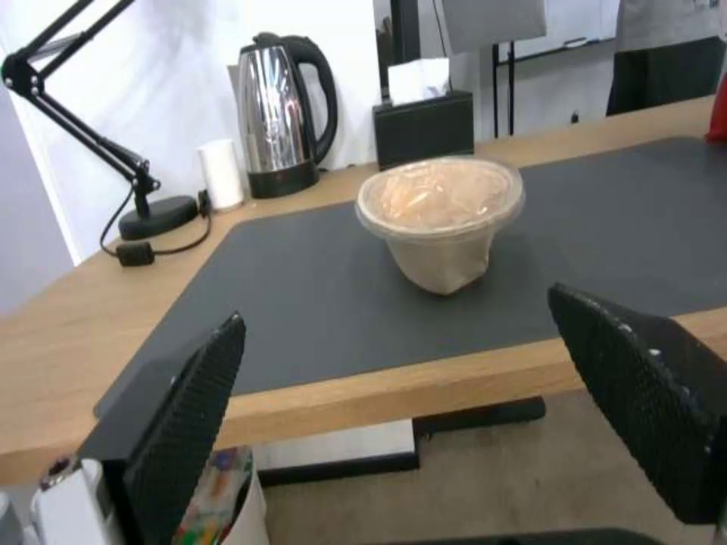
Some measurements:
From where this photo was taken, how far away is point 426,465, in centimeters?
Approximately 125.5 centimeters.
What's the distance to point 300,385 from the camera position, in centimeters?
It's roughly 27.6 centimeters from the lens.
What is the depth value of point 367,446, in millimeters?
1263 millimeters or so.
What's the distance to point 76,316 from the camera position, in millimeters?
456 millimeters.
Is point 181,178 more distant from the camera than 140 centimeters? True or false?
false
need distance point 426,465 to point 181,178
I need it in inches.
I'd say 39.5 inches.
